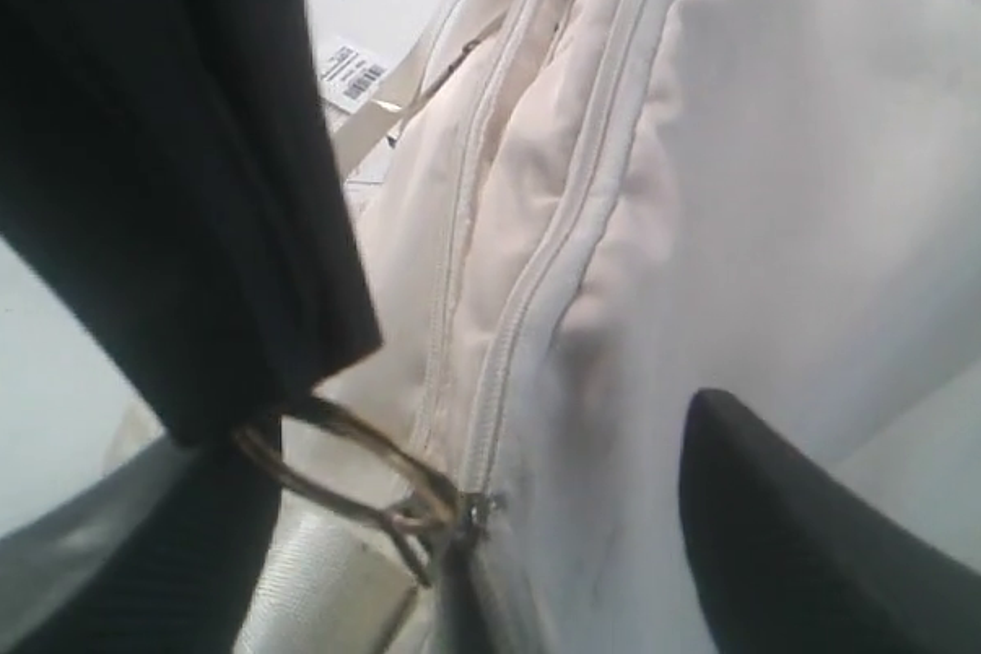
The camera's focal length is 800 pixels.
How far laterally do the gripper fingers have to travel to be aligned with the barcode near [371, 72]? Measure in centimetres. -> left: 6.4 centimetres
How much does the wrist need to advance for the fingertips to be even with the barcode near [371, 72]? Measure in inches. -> about 14.7 inches
